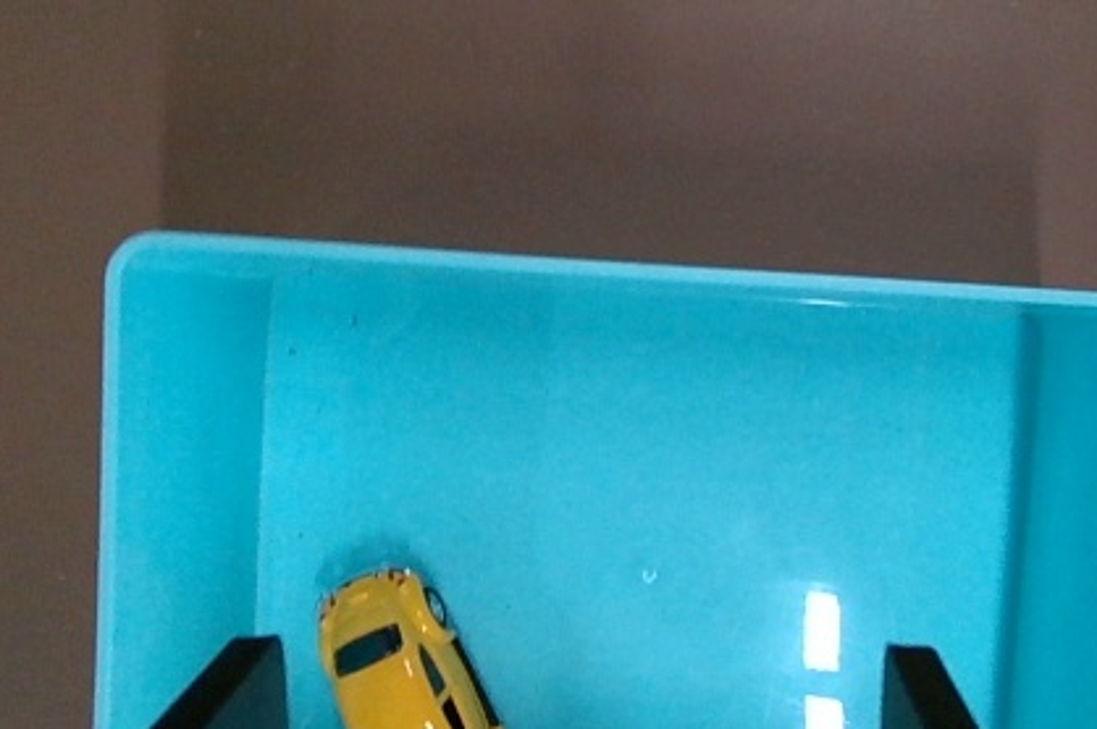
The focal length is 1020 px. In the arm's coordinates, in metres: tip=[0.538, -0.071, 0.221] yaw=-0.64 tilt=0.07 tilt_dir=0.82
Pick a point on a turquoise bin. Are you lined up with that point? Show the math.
Turquoise bin: at (681, 489)
Going straight down, the gripper lands at: (622, 423)
Gap right in the image: about 0.022 m
Gap up in the image: about -0.026 m
Image right, in the arm's axes = (cos(yaw), sin(yaw)) = (cos(-0.64), sin(-0.64)) = (0.802, -0.597)
Image up, in the arm's axes = (-sin(yaw), cos(yaw)) = (0.597, 0.802)
Move = gap right * image right + gap up * image up = 0.022 * (0.802, -0.597) + (-0.026) * (0.597, 0.802) = (0.002, -0.034) m
New position = tip + move = (0.538, -0.071) + (0.002, -0.034) = (0.540, -0.105) m
Distance to move = sqrt(0.002^2 + (-0.034)^2) = 0.034 m
Lined up (within 0.02 m)? 0.034 >= 0.02, so no
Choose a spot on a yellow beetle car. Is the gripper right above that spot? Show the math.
Yellow beetle car: at (423, 725)
Going straight down, the gripper lands at: (622, 423)
Gap right in the image: about -0.071 m
Gap up in the image: about -0.100 m
Image right, in the arm's axes = (cos(yaw), sin(yaw)) = (cos(-0.64), sin(-0.64)) = (0.802, -0.597)
Image up, in the arm's axes = (-sin(yaw), cos(yaw)) = (0.597, 0.802)
Move = gap right * image right + gap up * image up = -0.071 * (0.802, -0.597) + (-0.100) * (0.597, 0.802) = (-0.117, -0.038) m
New position = tip + move = (0.538, -0.071) + (-0.117, -0.038) = (0.421, -0.109) m
Distance to move = sqrt((-0.117)^2 + (-0.038)^2) = 0.123 m
Lined up (within 0.02 m)? 0.123 >= 0.02, so no
